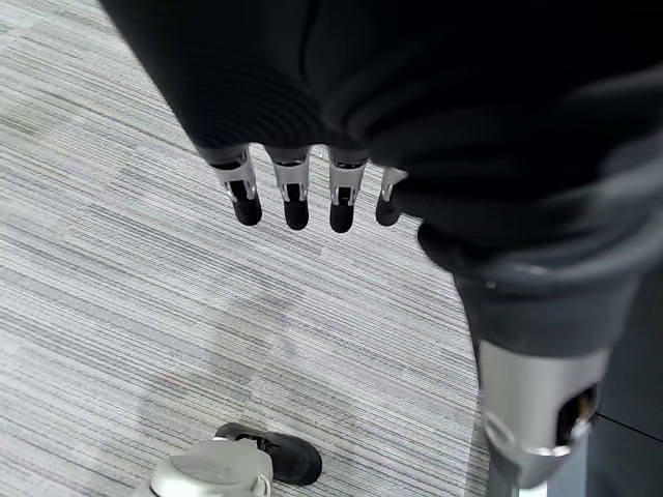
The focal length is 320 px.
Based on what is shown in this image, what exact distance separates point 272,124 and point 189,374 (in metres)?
0.567

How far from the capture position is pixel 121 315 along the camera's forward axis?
0.559 m

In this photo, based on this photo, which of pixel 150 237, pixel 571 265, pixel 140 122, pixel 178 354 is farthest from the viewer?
pixel 140 122

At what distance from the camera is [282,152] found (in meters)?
0.125

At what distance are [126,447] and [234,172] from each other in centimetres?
54.6

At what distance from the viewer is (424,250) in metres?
0.070

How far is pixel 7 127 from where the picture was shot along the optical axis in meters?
0.641

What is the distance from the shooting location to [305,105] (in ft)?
0.246

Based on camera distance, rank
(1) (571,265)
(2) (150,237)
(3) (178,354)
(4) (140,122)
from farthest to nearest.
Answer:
1. (4) (140,122)
2. (2) (150,237)
3. (3) (178,354)
4. (1) (571,265)

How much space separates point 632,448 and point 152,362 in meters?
0.798

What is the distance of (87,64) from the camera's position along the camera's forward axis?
2.422 ft

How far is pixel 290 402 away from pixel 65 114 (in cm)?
75.0

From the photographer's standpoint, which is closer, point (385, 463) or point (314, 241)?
point (385, 463)

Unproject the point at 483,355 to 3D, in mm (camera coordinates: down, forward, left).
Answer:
(20, 75, -33)

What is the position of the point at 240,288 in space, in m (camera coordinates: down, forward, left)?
(0.041, 0.623, 0.188)

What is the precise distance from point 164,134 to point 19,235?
33.0 cm

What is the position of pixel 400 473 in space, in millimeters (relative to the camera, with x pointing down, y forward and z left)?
(360, 567, -107)

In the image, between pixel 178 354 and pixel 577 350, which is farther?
pixel 178 354

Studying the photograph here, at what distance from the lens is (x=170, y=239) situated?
0.628 metres

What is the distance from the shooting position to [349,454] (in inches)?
22.07

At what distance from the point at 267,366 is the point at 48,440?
0.329 m

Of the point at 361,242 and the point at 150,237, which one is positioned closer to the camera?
the point at 150,237

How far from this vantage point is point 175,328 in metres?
0.571
